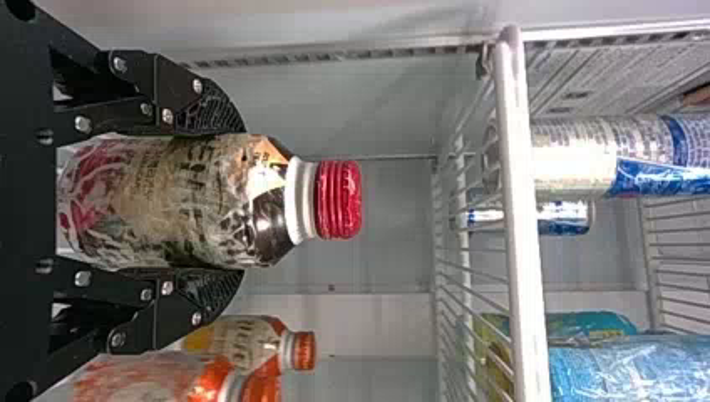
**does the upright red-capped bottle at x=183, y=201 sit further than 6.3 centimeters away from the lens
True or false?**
True

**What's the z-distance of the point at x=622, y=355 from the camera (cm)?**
About 21.9 centimeters

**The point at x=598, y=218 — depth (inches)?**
About 20.1 inches

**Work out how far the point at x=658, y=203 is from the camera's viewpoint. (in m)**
About 0.464 meters

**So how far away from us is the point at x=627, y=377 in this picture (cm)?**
About 21.1 centimeters

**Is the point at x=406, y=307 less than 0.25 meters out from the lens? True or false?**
False

